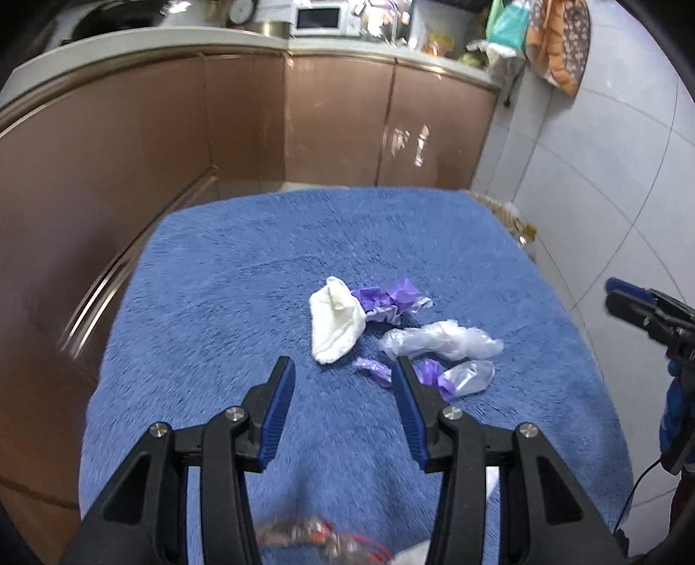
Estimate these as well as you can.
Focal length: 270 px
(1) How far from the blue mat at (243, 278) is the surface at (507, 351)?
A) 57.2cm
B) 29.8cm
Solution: B
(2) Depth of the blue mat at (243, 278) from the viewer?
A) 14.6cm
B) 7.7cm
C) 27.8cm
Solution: C
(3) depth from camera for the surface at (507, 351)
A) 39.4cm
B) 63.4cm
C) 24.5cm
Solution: C
